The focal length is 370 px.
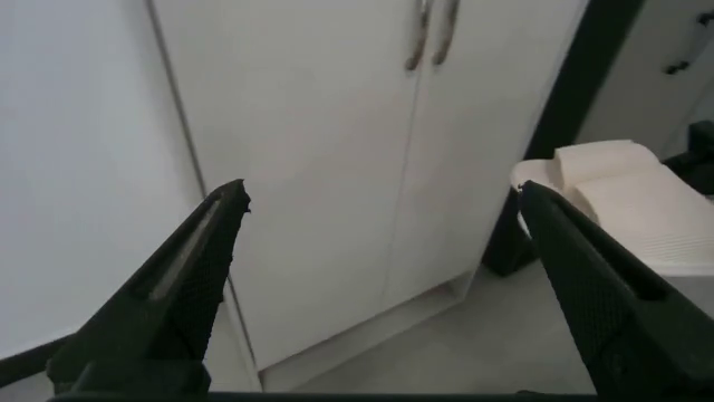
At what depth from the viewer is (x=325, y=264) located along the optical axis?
1.748ft

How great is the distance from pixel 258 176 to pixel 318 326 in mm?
355

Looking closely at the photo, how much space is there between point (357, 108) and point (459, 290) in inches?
26.25

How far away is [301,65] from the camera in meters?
0.335

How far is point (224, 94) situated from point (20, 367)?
0.696 meters

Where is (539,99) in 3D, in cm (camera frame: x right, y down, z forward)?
(30.6, -17.4, 58.8)

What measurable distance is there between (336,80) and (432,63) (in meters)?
0.134

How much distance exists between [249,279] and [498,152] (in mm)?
456

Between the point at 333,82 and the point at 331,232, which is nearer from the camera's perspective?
the point at 333,82

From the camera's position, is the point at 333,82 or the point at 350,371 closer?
the point at 333,82

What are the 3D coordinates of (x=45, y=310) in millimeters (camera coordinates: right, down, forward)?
(-534, 182, 627)

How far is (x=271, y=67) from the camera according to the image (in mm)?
318

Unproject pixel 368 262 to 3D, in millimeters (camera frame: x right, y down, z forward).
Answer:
(26, 94, 602)

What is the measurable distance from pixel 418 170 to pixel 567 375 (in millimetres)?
670

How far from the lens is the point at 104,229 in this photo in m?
0.605

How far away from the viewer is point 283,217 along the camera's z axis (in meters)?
0.429

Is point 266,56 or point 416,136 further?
point 416,136

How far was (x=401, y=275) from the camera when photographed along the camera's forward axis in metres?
0.689

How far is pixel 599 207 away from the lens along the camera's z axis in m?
0.264

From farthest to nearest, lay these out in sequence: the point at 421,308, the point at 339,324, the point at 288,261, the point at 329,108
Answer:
the point at 421,308 → the point at 339,324 → the point at 288,261 → the point at 329,108

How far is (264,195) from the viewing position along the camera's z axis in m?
0.394

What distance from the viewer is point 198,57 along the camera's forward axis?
27.9 cm

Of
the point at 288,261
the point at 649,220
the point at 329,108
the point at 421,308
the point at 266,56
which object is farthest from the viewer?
the point at 421,308
